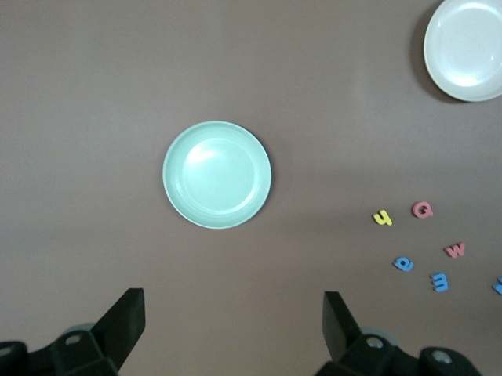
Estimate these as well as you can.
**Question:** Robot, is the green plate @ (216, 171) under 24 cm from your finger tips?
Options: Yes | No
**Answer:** No

